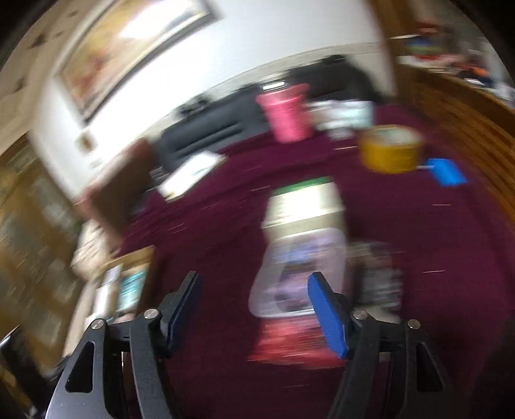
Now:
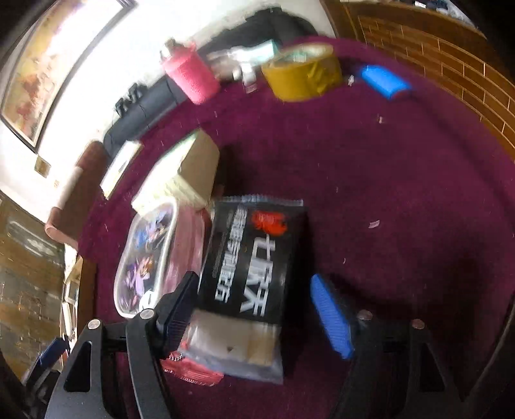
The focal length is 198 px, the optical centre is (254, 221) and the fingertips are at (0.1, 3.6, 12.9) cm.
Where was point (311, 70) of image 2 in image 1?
[405, 154]
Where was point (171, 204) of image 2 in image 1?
[339, 233]
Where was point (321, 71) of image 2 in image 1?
[409, 156]
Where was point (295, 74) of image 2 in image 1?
[392, 153]
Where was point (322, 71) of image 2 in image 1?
[409, 156]
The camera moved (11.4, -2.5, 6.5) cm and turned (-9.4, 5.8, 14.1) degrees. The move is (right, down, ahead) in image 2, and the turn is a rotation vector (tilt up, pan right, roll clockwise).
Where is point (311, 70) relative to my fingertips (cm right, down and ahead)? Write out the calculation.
In image 1: (405, 154)
Lens distortion: too large to triangulate
Estimated depth ≈ 17.9 cm
Right of the camera ≈ 6.8 cm
Down from the camera ≈ -18.2 cm
From the fingertips = (right, down, depth) - fingertips = (6.8, -18.2, 17.9) - (0.1, 3.6, 12.9) = (6.7, -21.8, 5.0) cm
Would the fingertips close on that exact spot? no
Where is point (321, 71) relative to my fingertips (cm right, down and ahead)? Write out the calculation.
In image 1: (409, 156)
Lens distortion: too large to triangulate
Estimated depth ≈ 17.8 cm
Right of the camera ≈ 8.1 cm
Down from the camera ≈ -18.3 cm
From the fingertips = (right, down, depth) - fingertips = (8.1, -18.3, 17.8) - (0.1, 3.6, 12.9) = (8.0, -21.9, 4.9) cm
Would the fingertips close on that exact spot? no
